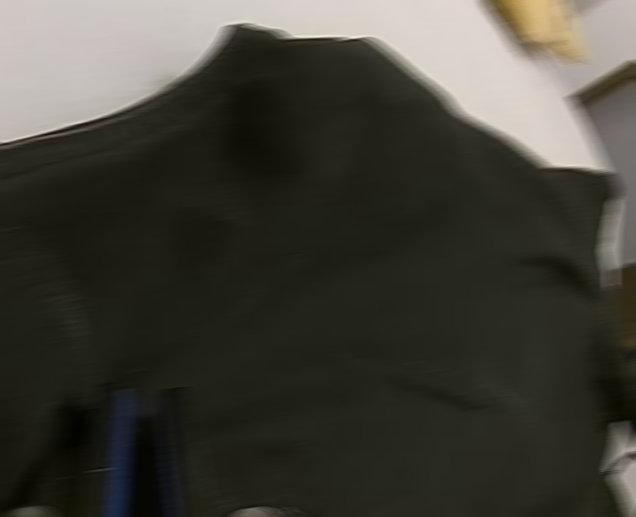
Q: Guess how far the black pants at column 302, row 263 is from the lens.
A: 18.7 cm.
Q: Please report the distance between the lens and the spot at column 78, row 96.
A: 18.2 cm.
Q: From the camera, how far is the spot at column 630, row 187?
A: 284.3 cm.
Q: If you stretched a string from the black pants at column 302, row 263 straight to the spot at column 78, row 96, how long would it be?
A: 9.4 cm.
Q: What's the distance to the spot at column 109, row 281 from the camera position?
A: 12.9 cm.
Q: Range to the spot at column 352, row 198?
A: 21.5 cm.
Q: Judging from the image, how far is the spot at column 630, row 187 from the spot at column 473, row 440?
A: 312.7 cm.
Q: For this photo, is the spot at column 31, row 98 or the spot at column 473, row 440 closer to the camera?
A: The spot at column 31, row 98.
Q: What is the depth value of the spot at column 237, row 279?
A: 16.3 cm.
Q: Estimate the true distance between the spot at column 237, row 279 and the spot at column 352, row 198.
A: 6.9 cm.
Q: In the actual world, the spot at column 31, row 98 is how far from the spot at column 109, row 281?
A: 8.0 cm.
